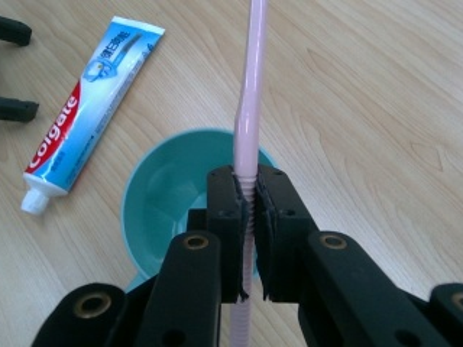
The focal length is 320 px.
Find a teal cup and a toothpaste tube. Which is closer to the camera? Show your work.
Teal cup: at (167, 182), depth ≈ 20.3 cm
Toothpaste tube: at (130, 38), depth ≈ 30.9 cm
Compare the depths: 20.3 < 30.9
Closer: teal cup
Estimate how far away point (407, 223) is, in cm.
24.1
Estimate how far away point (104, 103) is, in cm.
28.0
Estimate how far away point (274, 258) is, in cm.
7.7
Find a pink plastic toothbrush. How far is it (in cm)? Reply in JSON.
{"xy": [248, 117], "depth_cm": 9.3}
